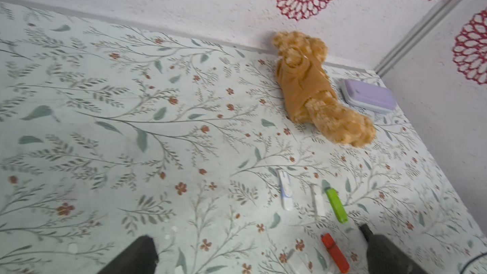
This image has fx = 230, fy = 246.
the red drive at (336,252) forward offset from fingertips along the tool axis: 180 mm
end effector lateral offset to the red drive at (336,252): 114 mm to the right
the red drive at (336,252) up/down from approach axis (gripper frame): 268 mm down
